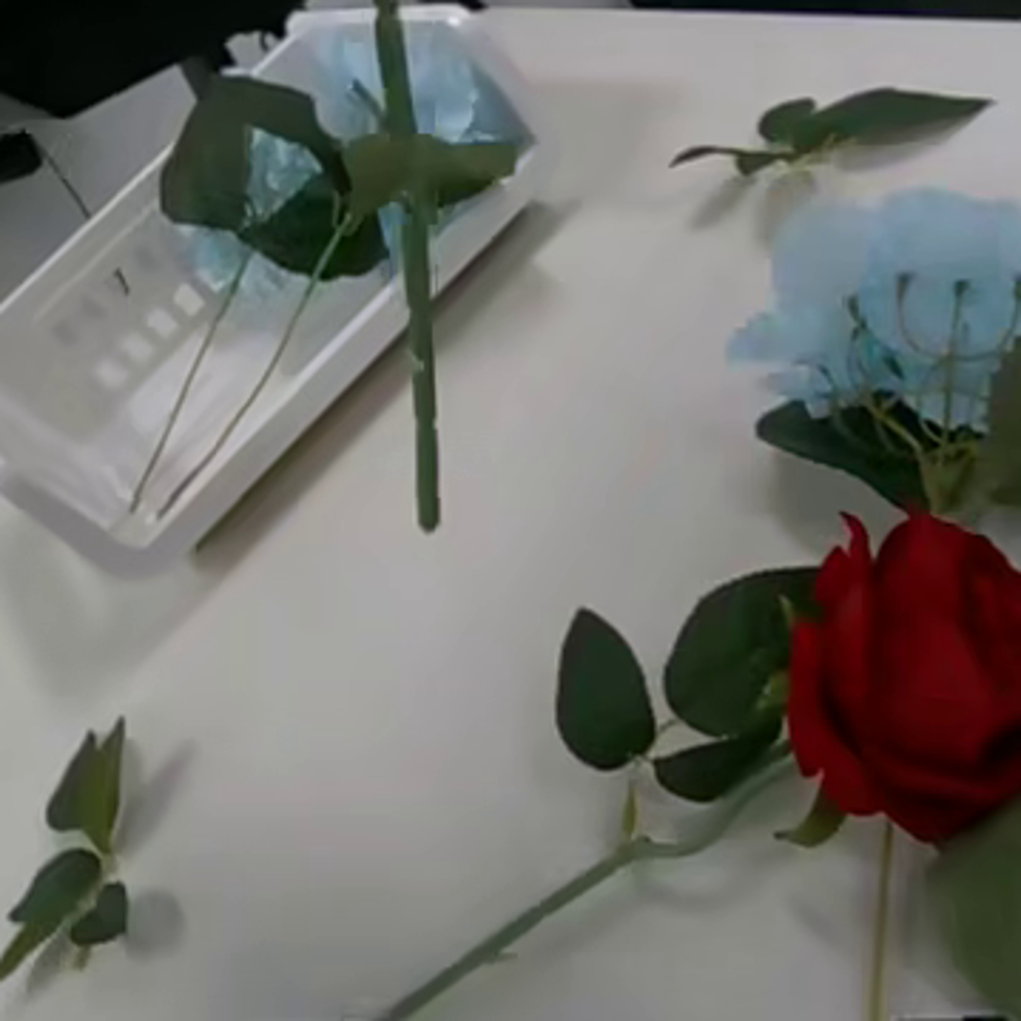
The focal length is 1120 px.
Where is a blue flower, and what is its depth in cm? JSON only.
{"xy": [922, 300], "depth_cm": 36.7}
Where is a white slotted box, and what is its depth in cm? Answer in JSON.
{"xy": [63, 399], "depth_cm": 78.6}
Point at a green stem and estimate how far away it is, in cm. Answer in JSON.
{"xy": [490, 948], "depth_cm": 37.5}
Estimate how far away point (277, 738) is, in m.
0.500
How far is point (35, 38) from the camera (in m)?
0.206
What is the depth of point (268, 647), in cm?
54.6
